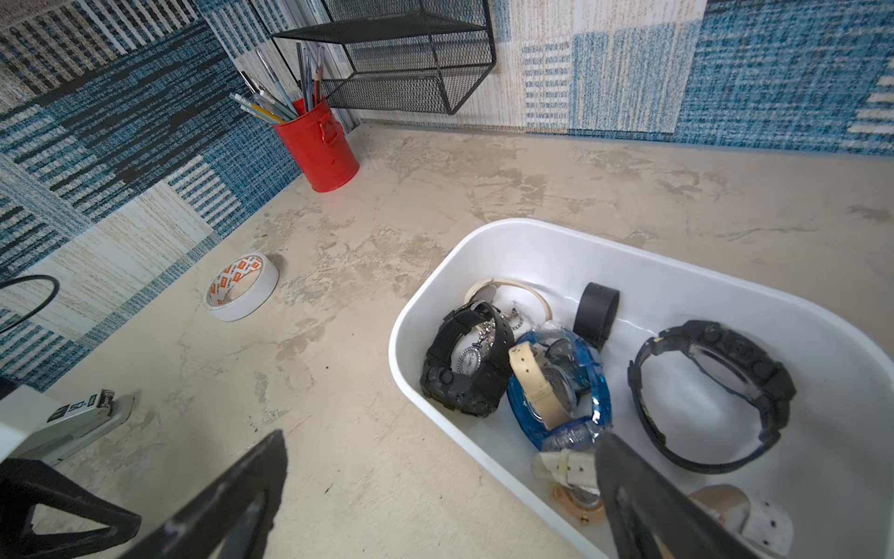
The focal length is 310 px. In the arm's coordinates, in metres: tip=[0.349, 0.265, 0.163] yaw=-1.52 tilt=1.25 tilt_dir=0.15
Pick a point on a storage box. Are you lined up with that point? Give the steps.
Storage box: at (531, 241)
Where the gripper would land if lowered straight down: (509, 534)
Gap right in the picture ~ 0.054 m
Gap up in the picture ~ 0.181 m
Picture right, in the arm's axes = (cos(yaw), sin(yaw)) = (cos(-1.52), sin(-1.52)) = (0.051, -0.999)
Picture up, in the arm's axes = (-sin(yaw), cos(yaw)) = (0.999, 0.051)
Move = gap right * picture right + gap up * picture up = 0.054 * (0.051, -0.999) + 0.181 * (0.999, 0.051) = (0.184, -0.045) m
Goal = tip + move = (0.349, 0.265) + (0.184, -0.045) = (0.533, 0.220) m
Length of the move = sqrt(0.184**2 + (-0.045)**2) = 0.189 m
Lined up (within 0.02 m)? 0.189 >= 0.02, so no
